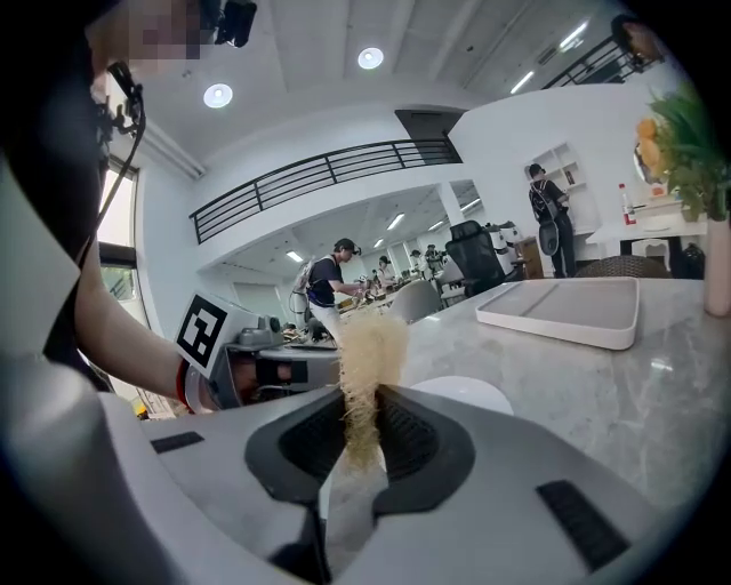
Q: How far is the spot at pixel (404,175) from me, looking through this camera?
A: 290 cm
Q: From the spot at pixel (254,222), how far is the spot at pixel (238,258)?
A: 120 cm
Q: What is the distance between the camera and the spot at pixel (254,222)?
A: 262 cm
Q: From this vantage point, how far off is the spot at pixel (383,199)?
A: 317 cm
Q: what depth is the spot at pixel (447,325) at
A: 42 cm
